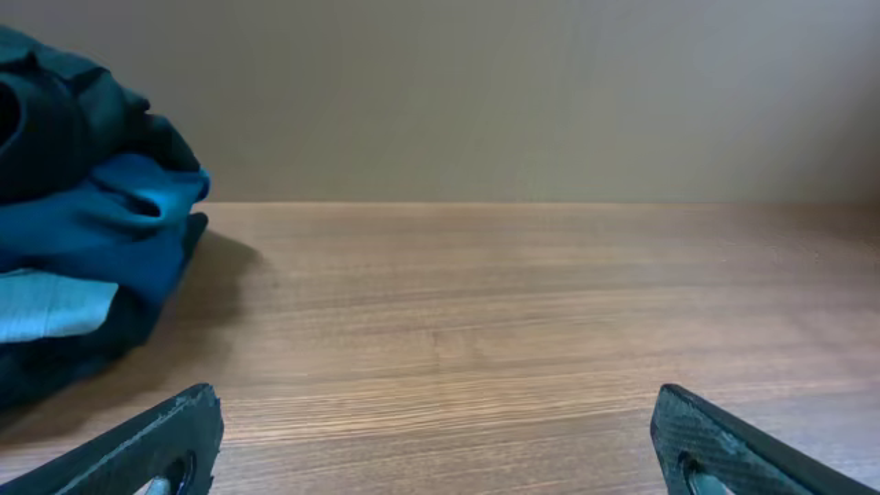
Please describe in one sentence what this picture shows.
The picture shows a wood-grain surface in front of a plain greyish wall, with a pile of dark teal and blue fabric at the left and two dark gripper fingers at the bottom.
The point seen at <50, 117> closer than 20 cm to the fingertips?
nope
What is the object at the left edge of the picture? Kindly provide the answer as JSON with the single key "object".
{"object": "bundle of dark teal and blue fabric"}
